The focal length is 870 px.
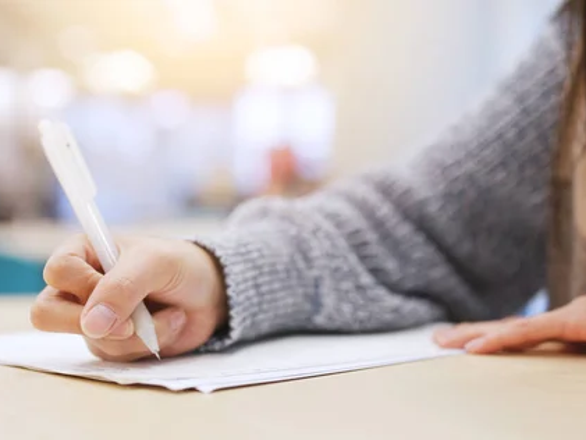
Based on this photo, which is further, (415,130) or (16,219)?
(16,219)

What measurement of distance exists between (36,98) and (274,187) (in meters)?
1.66

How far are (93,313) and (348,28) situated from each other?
205 cm

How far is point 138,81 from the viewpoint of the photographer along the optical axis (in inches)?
155

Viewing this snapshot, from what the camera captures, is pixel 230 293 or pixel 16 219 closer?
pixel 230 293

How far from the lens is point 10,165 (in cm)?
376

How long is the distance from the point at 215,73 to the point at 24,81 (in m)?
1.03

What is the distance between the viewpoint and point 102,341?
44cm

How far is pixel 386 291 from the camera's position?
0.65 m

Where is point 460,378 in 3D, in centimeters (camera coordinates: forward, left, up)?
(43, -8, -8)

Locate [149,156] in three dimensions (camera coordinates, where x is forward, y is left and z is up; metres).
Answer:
(4.04, 0.67, 0.30)

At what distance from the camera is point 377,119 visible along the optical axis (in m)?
2.31

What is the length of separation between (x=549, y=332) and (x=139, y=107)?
3739mm

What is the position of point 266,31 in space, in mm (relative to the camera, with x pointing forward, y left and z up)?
(3303, 101, 720)

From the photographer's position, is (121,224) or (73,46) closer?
(121,224)

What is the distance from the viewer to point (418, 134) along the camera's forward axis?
2204mm

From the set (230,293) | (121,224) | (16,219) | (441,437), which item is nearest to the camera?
(441,437)

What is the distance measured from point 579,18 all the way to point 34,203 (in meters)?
3.18

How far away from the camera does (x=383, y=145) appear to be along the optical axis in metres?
2.30

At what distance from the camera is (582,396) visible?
38 cm

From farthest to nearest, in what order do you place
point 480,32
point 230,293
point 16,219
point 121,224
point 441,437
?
point 16,219, point 121,224, point 480,32, point 230,293, point 441,437

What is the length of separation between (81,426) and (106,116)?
386 centimetres

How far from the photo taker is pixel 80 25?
3.79 m
